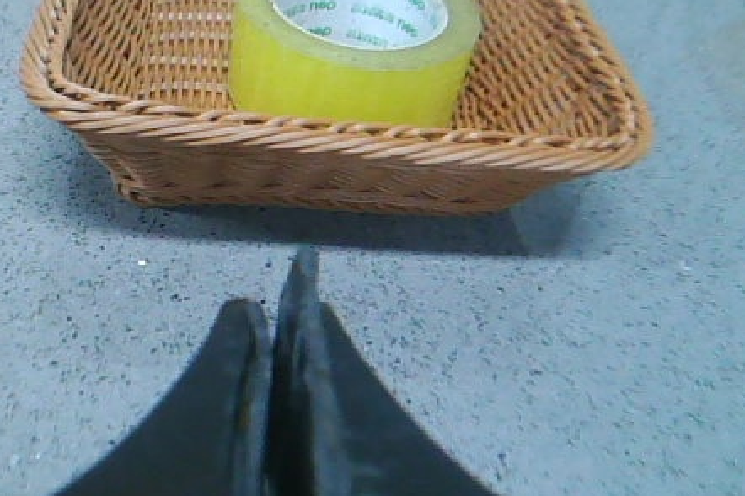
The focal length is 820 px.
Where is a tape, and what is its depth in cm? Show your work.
Position in the image: (307, 49)
Opposite edges: (233, 23), (473, 47)
Size in pixels = √((473 - 233)² + (47 - 23)²) = 241 px
True size ≈ 10.2 cm
Distance from the camera = focal length · true size / size in pixels = 820 · 10.2 / 241 = 34.7 cm
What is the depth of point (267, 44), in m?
0.339
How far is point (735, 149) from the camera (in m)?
0.431
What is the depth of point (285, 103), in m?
0.341
